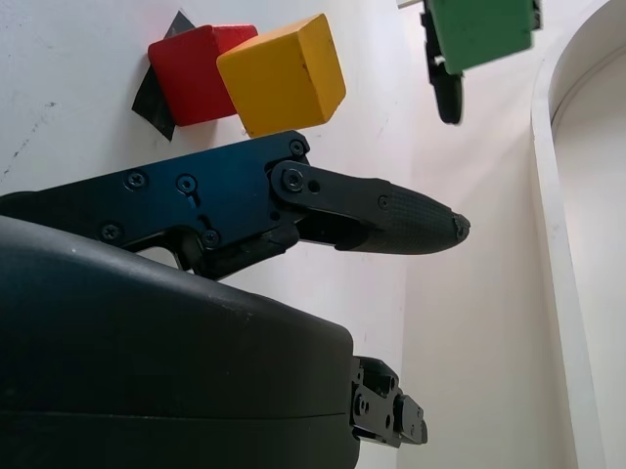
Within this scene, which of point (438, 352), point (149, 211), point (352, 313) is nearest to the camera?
point (149, 211)

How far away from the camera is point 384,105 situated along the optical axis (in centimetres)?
60.0

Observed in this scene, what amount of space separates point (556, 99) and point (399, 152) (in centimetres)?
36.9

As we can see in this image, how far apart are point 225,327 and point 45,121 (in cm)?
16.3

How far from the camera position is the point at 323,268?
389 mm

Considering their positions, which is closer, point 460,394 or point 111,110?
point 111,110

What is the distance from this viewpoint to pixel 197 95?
21.7 centimetres

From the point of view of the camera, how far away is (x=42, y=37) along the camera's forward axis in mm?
172

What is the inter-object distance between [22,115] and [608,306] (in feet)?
2.389

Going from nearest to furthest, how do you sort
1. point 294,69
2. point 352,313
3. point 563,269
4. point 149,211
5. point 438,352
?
1. point 149,211
2. point 294,69
3. point 352,313
4. point 563,269
5. point 438,352

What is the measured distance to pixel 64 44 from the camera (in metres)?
0.179

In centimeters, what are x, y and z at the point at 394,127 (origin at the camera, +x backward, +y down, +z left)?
(-63.3, -17.8, -12.1)

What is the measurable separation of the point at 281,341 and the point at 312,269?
296mm

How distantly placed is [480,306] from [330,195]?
0.634 meters

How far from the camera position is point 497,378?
0.599 metres

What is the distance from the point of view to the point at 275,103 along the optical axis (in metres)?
0.189

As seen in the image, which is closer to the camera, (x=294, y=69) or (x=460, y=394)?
(x=294, y=69)

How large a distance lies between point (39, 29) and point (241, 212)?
0.534ft

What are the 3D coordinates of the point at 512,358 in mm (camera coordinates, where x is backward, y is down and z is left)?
(-602, 193, -301)

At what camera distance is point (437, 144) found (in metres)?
0.816

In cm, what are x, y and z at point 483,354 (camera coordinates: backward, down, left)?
(-62.1, 19.3, -26.4)

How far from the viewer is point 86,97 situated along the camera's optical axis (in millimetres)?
187

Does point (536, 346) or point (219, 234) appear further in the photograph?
point (536, 346)
